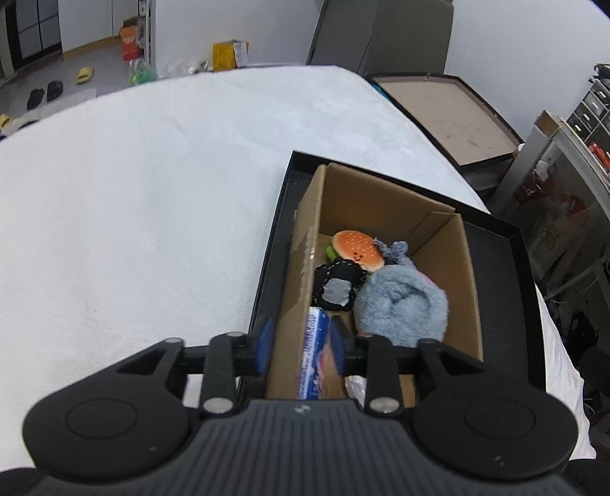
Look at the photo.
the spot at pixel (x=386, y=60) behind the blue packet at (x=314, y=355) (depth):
44 cm
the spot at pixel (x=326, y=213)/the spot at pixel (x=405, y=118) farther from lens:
the spot at pixel (x=405, y=118)
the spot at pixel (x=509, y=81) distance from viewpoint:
57 cm
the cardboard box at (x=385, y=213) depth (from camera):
27 cm
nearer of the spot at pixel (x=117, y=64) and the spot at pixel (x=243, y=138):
the spot at pixel (x=243, y=138)
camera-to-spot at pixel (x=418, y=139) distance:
47 cm
